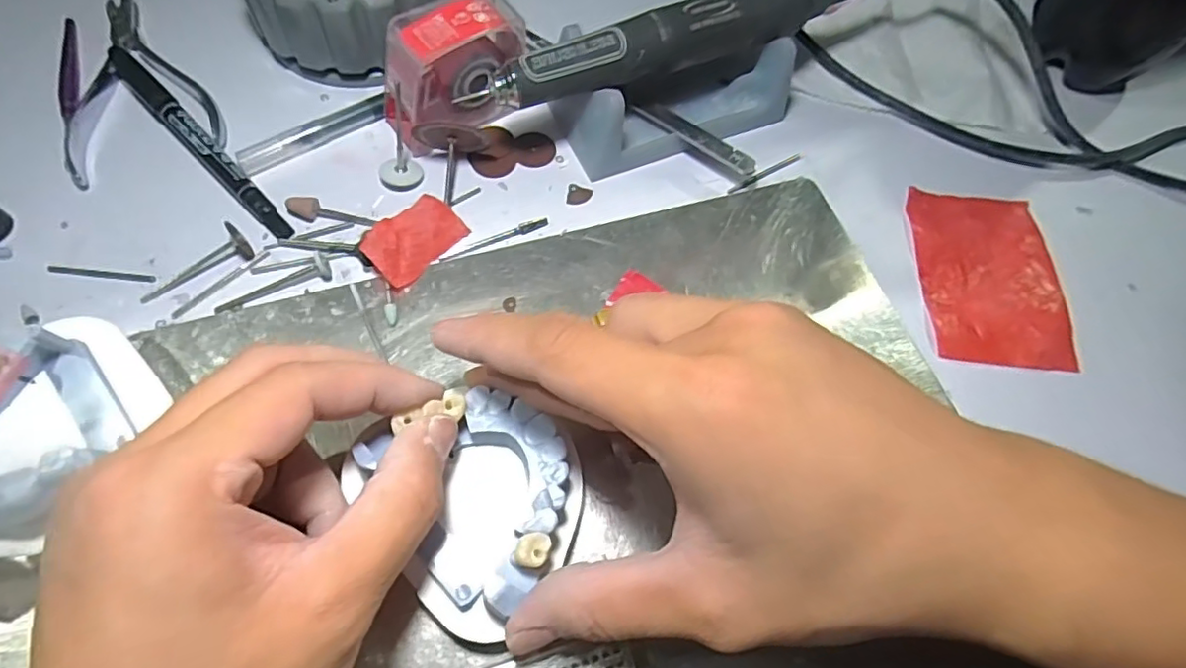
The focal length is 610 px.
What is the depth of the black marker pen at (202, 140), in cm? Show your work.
Opposite edges: (109, 50), (289, 239)
Actual span parallel to the image plane ≈ 11.9 cm
Span in the image = √((289 - 109)² + (239 - 50)²) = 261 px
Distance from the camera = focal length · actual span / span in the image = 610 · 11.9 / 261 = 27.8 cm
